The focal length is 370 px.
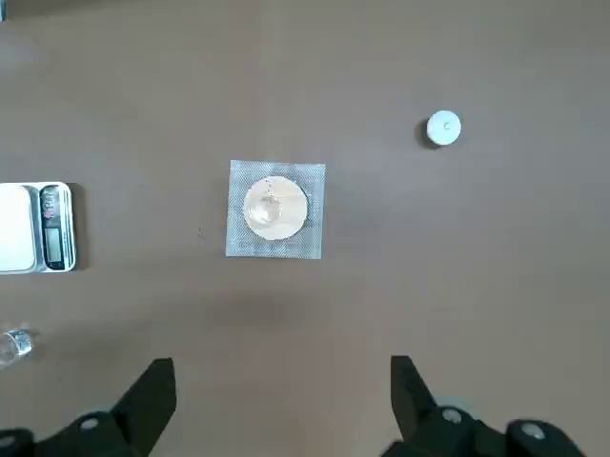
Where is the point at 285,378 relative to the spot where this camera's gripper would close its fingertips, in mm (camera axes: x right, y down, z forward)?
(-27, 197, 466)

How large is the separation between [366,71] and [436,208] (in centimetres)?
24.5

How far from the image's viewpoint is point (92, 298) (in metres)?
0.62

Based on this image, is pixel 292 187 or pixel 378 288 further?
pixel 378 288

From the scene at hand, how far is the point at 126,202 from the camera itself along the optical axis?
61.2cm

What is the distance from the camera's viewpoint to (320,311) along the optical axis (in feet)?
2.01

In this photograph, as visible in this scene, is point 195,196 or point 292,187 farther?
point 195,196

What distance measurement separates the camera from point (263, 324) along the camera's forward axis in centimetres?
61.8

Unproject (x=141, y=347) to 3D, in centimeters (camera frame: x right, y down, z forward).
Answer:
(-28.1, 20.2, 62.7)

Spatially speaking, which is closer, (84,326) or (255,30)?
(255,30)

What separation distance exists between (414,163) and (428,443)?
0.55 metres

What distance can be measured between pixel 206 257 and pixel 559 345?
0.60 metres

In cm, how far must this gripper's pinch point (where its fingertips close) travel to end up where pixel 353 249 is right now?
45.8

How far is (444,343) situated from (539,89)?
0.44 metres

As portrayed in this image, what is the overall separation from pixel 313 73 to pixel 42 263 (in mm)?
537

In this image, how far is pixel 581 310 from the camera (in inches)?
23.58

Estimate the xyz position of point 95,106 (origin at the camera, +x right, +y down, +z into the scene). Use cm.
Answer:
(-34.7, -20.5, 60.4)

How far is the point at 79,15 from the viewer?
0.60m

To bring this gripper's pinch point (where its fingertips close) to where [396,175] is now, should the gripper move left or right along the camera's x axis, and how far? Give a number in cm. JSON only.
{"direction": "right", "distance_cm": 15.3}

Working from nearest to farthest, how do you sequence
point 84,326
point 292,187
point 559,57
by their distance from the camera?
point 292,187 < point 559,57 < point 84,326

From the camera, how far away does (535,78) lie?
1.896ft

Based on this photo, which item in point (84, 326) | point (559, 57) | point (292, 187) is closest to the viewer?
point (292, 187)

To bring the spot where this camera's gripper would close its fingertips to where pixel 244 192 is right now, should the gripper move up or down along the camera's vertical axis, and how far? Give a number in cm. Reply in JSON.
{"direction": "up", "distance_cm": 10.4}

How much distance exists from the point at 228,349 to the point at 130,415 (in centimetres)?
54.3

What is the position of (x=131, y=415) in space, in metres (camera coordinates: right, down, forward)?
(-0.051, 0.054, 0.106)

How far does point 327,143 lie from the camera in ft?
1.95

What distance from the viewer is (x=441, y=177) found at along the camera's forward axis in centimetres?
59.3
